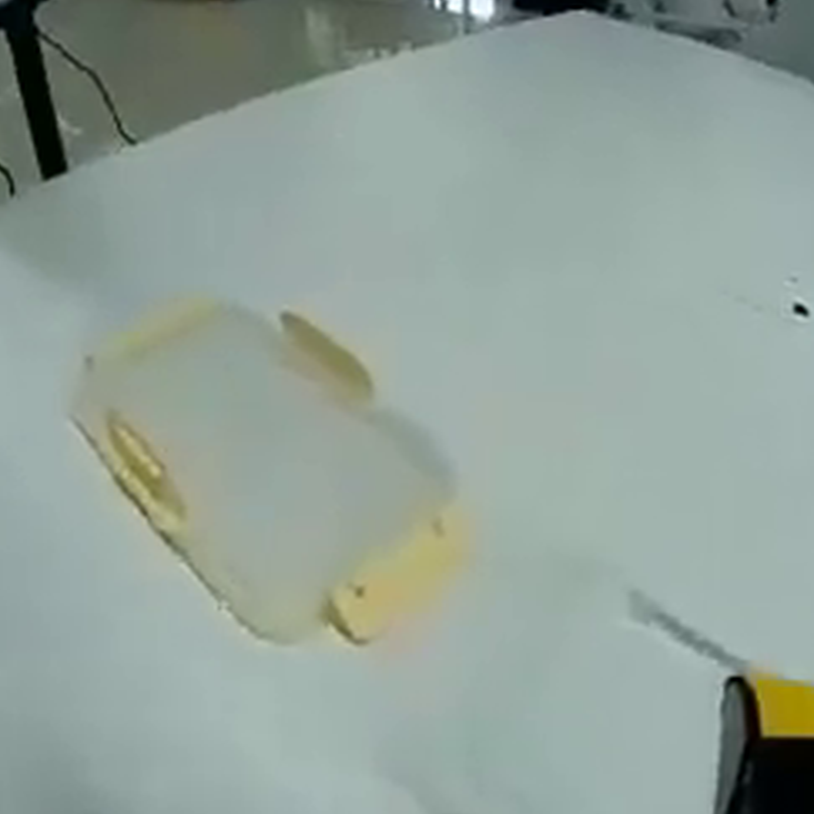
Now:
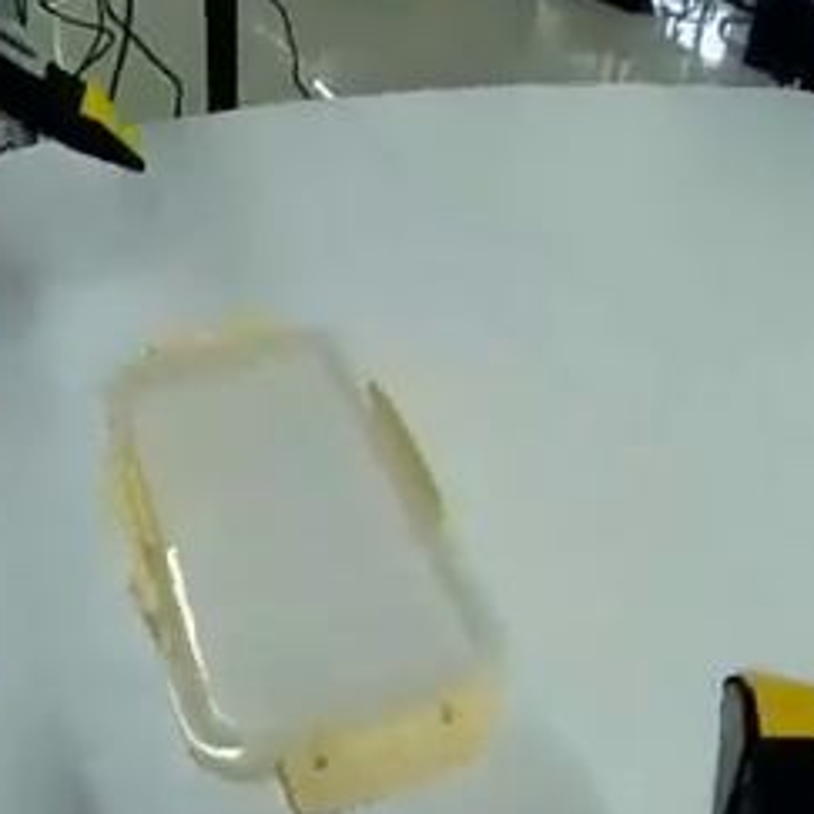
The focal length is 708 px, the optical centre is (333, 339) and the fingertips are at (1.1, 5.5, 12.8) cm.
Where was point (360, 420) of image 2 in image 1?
[283, 347]
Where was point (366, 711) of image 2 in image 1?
[375, 548]
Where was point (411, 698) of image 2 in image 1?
[406, 527]
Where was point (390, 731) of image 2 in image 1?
[401, 554]
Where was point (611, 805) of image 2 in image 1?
[594, 552]
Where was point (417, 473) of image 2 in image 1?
[342, 366]
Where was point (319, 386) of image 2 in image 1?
[241, 332]
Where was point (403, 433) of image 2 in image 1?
[321, 338]
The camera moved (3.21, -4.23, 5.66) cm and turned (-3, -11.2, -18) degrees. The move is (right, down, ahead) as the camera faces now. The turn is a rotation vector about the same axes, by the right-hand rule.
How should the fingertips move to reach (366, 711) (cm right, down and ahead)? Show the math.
Same point in image 1: (375, 548)
Lens distortion: too large to triangulate
Depth ≈ 19.8 cm
Right of the camera ≈ 1.0 cm
Down from the camera ≈ 11.6 cm
Offset = (right, down, depth) − fingertips = (1.0, 11.6, 19.8) − (1.1, 5.5, 12.8) = (-0.1, 6.1, 7.0) cm
Is that point where the fingertips would close? no
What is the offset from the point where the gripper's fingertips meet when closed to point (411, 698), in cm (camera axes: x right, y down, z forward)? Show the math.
Same point in image 1: (406, 527)
Lens distortion: too large to triangulate
Depth ≈ 20.3 cm
Right of the camera ≈ 2.5 cm
Down from the camera ≈ 11.4 cm
Offset = (right, down, depth) − fingertips = (2.5, 11.4, 20.3) − (1.1, 5.5, 12.8) = (1.4, 5.9, 7.5) cm
Is that point where the fingertips would close? no
